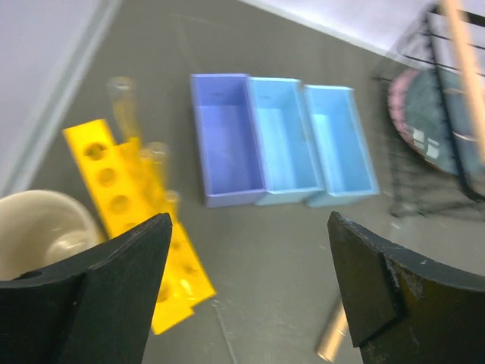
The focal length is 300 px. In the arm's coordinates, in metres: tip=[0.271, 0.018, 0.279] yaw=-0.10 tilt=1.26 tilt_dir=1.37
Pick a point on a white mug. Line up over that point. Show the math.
White mug: pixel (46, 227)
Spot straight below the gripper: (197, 267)
Gap right in the image ≈ -0.164 m
Gap up in the image ≈ 0.032 m
Image right, in the arm's axes = (cos(yaw), sin(yaw)) = (cos(-0.10), sin(-0.10)) = (0.995, -0.100)
Image up, in the arm's axes = (-sin(yaw), cos(yaw)) = (0.100, 0.995)
Move = gap right × image right + gap up × image up = -0.164 × (0.995, -0.100) + 0.032 × (0.100, 0.995) = (-0.160, 0.048) m
Goal = tip + move = (0.271, 0.018) + (-0.160, 0.048) = (0.111, 0.066) m
Distance to move = √((-0.160)² + 0.048²) = 0.167 m
Lined up already (within 0.02 m)? 0.167 ≥ 0.02, so no
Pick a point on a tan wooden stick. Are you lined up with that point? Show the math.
Tan wooden stick: pixel (462, 51)
Spot straight below the gripper: (197, 267)
Gap right in the image ≈ 0.281 m
Gap up in the image ≈ 0.236 m
Image right, in the arm's axes = (cos(yaw), sin(yaw)) = (cos(-0.10), sin(-0.10)) = (0.995, -0.100)
Image up, in the arm's axes = (-sin(yaw), cos(yaw)) = (0.100, 0.995)
Move = gap right × image right + gap up × image up = 0.281 × (0.995, -0.100) + 0.236 × (0.100, 0.995) = (0.303, 0.207) m
Goal = tip + move = (0.271, 0.018) + (0.303, 0.207) = (0.574, 0.225) m
Distance to move = √(0.303² + 0.207²) = 0.367 m
Lined up (within 0.02 m)? 0.367 ≥ 0.02, so no
